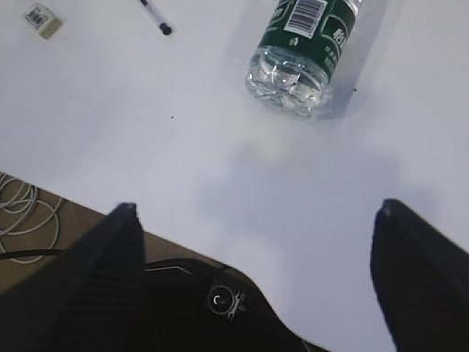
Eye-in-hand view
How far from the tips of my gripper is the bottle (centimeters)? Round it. 22 cm
